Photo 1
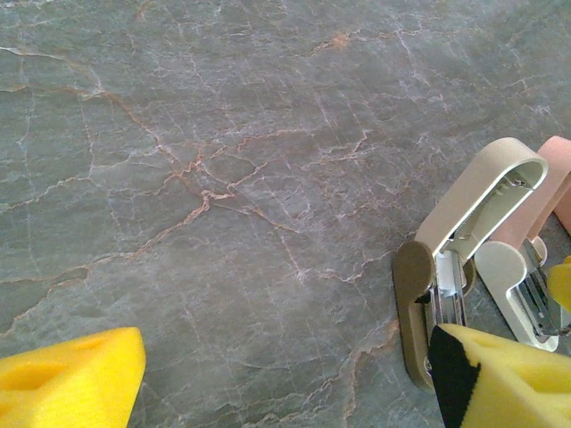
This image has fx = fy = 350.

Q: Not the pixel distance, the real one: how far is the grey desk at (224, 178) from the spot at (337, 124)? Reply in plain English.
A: Around 0.079 m, point to point.
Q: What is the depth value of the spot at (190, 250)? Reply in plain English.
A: The spot at (190, 250) sits about 0.141 m away.
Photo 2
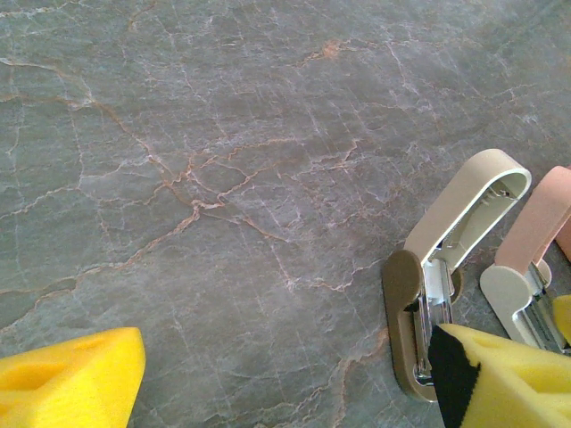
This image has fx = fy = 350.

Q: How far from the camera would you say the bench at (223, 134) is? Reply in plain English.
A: I'd estimate 0.174 m.
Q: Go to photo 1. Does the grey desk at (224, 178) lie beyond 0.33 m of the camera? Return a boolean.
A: false
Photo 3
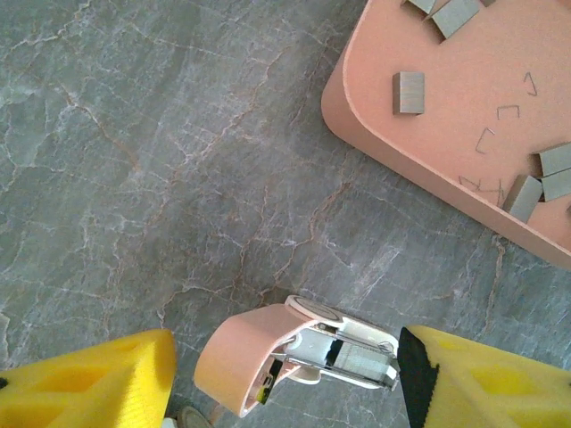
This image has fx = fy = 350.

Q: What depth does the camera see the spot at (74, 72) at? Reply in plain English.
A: Its depth is about 0.135 m.
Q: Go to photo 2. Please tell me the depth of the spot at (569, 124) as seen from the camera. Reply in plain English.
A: Estimated at 0.340 m.
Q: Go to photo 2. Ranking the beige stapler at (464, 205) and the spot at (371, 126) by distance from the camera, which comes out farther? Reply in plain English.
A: Looks like the spot at (371, 126).
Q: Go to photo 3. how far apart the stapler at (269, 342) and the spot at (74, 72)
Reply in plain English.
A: Just about 0.126 m.
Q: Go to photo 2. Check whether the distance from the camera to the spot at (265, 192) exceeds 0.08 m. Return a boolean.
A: true
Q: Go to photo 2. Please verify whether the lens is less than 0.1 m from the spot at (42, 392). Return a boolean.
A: true
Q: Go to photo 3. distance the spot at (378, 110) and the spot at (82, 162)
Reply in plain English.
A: Approximately 0.128 m.
